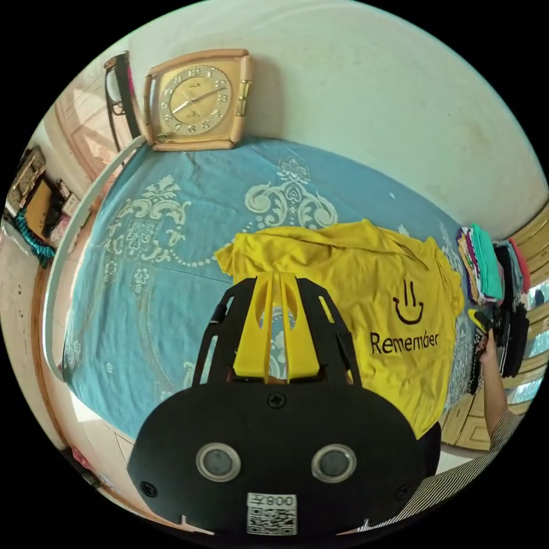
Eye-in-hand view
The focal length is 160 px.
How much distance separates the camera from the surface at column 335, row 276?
34.7 centimeters.
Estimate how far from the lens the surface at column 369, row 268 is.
36.3 centimeters.
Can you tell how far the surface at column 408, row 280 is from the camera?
38.1 centimeters.
